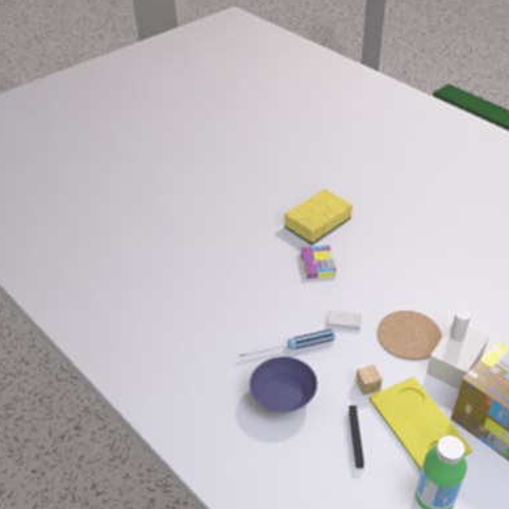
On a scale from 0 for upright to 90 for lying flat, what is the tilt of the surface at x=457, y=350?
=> 90°
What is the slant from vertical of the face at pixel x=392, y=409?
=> 89°
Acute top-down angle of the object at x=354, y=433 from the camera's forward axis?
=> 1°
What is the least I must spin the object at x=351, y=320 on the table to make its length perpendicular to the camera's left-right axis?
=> 77°
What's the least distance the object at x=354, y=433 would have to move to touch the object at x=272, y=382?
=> 5 cm
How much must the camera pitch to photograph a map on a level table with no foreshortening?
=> 48°
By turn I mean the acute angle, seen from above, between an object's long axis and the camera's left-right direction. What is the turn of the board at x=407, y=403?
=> 65°
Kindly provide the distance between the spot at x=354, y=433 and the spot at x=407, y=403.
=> 10 cm
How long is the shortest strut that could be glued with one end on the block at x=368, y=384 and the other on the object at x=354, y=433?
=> 3 cm
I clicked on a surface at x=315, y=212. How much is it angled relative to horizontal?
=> 0°
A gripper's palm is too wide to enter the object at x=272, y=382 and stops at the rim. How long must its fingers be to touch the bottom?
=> 3 cm
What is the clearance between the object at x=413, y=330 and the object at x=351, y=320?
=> 3 cm
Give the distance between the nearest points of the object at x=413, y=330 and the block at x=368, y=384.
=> 5 cm
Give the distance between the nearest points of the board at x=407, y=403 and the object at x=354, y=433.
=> 3 cm
